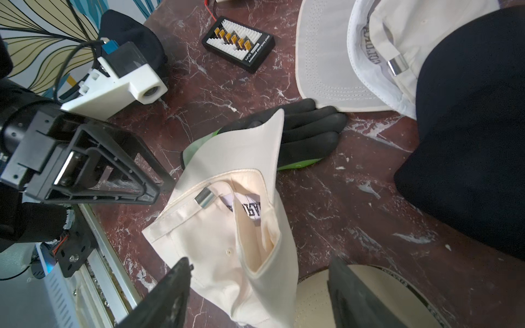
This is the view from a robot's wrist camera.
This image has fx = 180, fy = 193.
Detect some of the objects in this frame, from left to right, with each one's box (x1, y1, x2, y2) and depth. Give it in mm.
1. black work glove: [181, 98, 347, 170], 246 mm
2. black connector board: [202, 16, 275, 73], 327 mm

